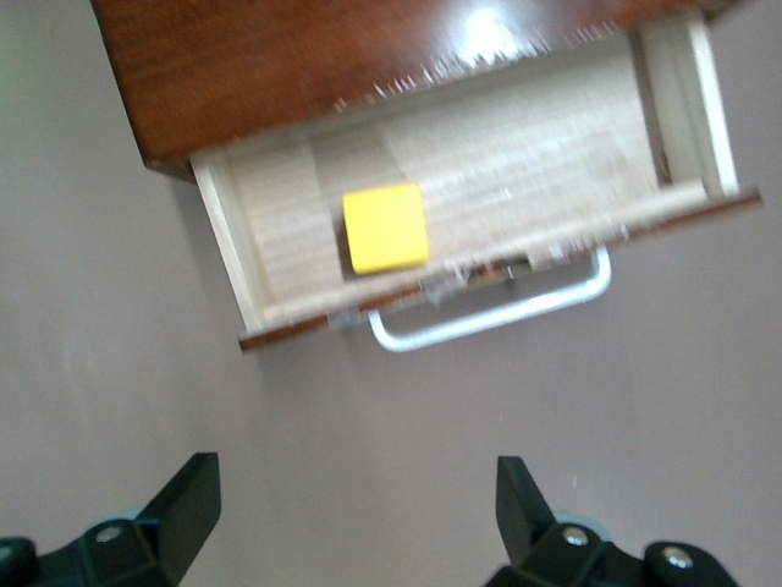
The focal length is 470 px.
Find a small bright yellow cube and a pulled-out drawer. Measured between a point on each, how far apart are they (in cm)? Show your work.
Small bright yellow cube: at (384, 217), depth: about 29.5 cm
Pulled-out drawer: at (544, 159), depth: about 33.7 cm
Difference in the image plane: about 12.3 cm
Depth difference = 33.7 - 29.5 = 4.2 cm
Total distance = sqrt(difference in the image plane^2 + depth difference^2) = sqrt(12.3^2 + 4.2^2) = 13.0 cm
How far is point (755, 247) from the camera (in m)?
0.460
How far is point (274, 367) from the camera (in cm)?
47.9
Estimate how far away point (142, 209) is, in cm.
46.5
